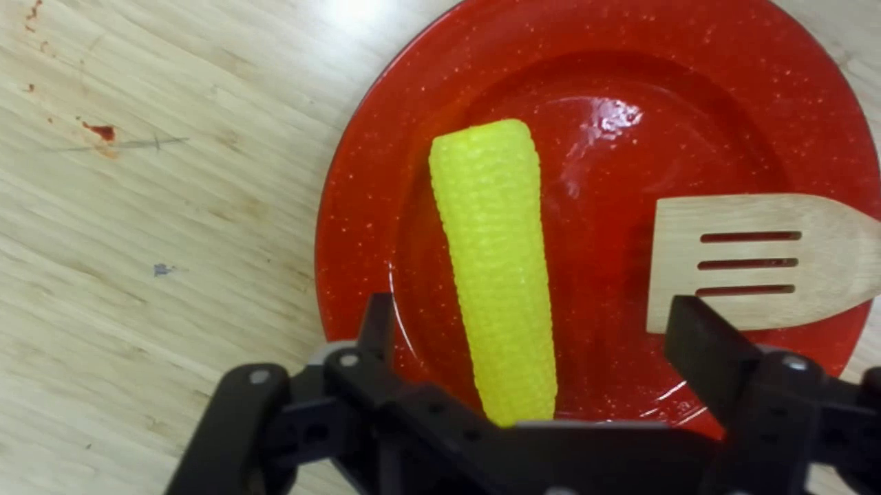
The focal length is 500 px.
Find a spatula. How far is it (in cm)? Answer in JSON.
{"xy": [816, 265], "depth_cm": 21.8}
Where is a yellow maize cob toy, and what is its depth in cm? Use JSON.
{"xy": [497, 269], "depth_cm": 20.3}
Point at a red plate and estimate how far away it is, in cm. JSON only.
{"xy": [599, 237], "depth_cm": 24.1}
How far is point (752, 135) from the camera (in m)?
0.23
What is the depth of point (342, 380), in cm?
10.8
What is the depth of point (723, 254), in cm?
21.3
